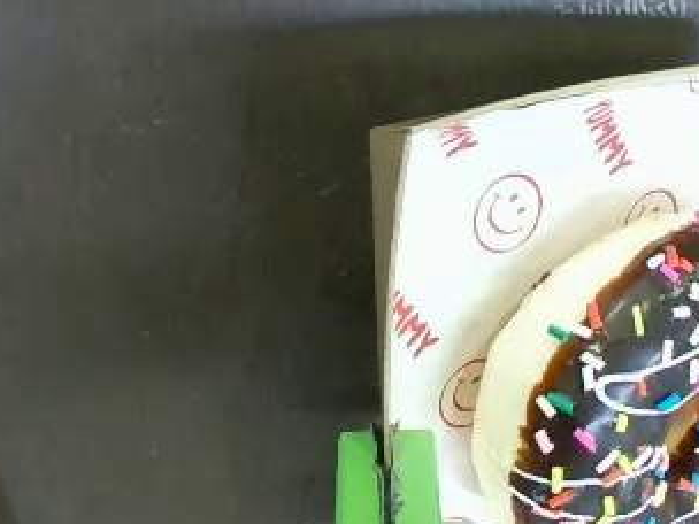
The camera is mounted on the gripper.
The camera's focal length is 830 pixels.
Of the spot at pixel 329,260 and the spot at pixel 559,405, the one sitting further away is the spot at pixel 329,260.
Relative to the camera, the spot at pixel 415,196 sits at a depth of 146 mm.
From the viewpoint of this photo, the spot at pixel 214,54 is 199 mm away.
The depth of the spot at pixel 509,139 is 147 mm.
